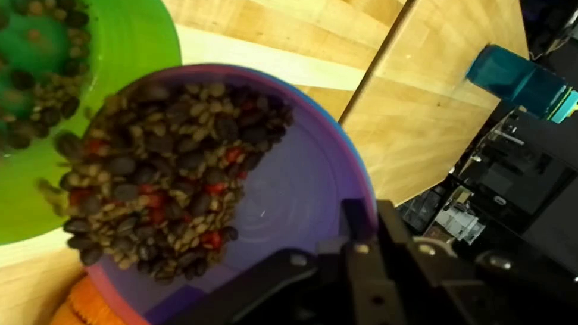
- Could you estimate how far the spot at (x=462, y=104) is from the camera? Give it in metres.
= 1.129
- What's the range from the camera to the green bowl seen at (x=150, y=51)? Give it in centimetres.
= 19.1
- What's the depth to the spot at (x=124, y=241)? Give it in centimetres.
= 17.2
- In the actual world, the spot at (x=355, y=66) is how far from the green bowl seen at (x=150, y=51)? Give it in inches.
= 12.0
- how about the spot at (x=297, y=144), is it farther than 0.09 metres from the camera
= yes
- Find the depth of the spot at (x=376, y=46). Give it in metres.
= 0.472
